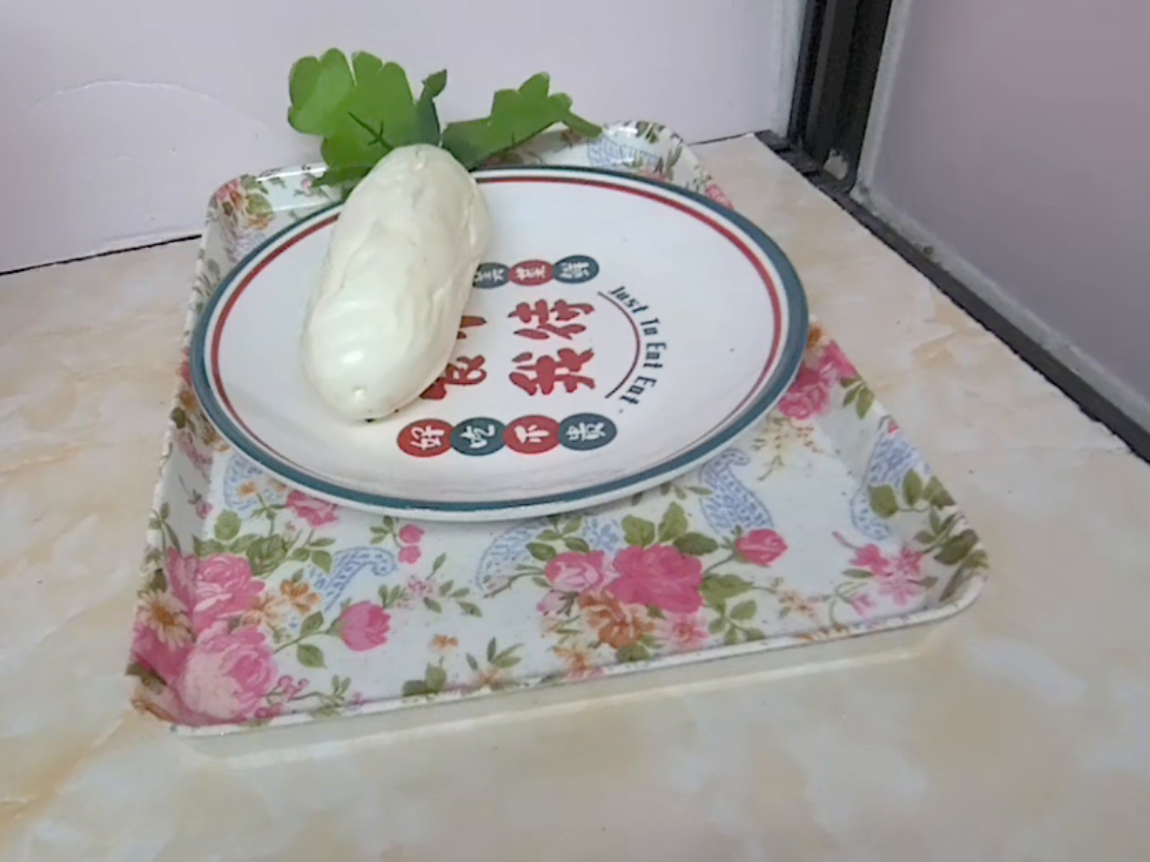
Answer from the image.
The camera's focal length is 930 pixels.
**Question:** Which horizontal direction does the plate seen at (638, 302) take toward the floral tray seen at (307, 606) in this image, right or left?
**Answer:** Left.

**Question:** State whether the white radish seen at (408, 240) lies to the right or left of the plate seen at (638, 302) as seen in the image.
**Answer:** Left.

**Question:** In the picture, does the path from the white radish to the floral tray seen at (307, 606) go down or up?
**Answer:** Down.

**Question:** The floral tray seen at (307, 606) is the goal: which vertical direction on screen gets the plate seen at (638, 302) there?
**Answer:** Down.

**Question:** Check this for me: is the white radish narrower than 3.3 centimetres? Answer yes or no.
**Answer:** No.

